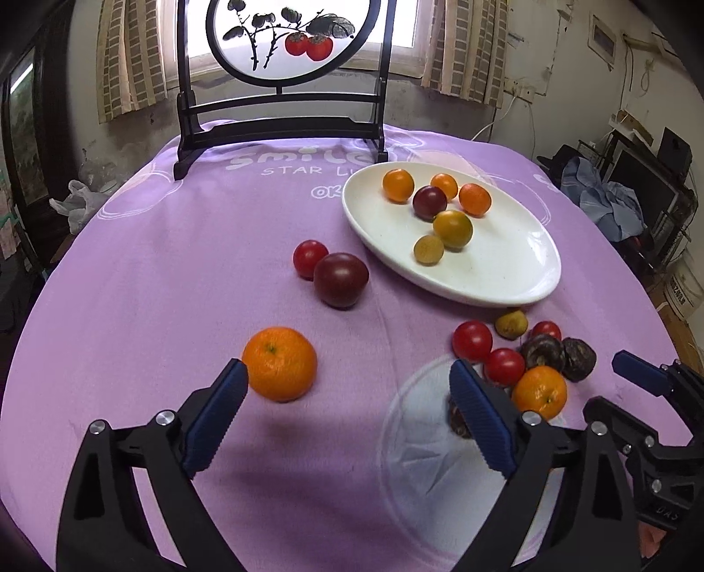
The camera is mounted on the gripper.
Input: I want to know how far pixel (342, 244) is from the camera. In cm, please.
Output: 26.0
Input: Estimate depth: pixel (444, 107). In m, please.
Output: 0.890
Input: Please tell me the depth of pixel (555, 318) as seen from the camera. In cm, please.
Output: 21.7
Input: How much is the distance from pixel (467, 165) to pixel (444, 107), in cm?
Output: 73.9
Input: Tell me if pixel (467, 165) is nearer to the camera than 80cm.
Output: yes
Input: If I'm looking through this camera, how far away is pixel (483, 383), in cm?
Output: 8.9
